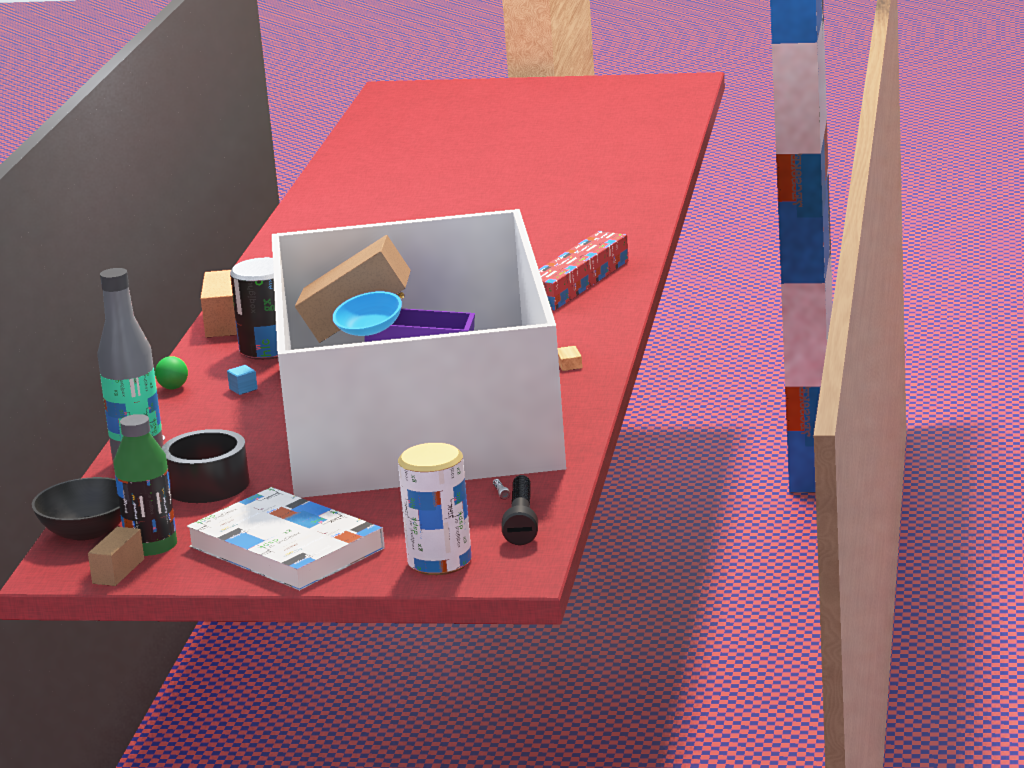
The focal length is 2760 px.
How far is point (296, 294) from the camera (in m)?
3.343
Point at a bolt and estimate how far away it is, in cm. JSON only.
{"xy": [520, 514], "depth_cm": 284.7}
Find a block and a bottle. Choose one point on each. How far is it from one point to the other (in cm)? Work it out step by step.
Block: pixel (242, 379), depth ≈ 329.9 cm
Bottle: pixel (144, 486), depth ≈ 287.6 cm
Difference across the image ≈ 12.8 cm
Depth difference = 329.9 - 287.6 = 42.3 cm
Straight-line distance = √(difference across the image² + depth difference²) = √(12.8² + 42.3²) = 44.2 cm
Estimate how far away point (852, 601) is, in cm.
290.8
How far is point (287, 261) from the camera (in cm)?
332.6
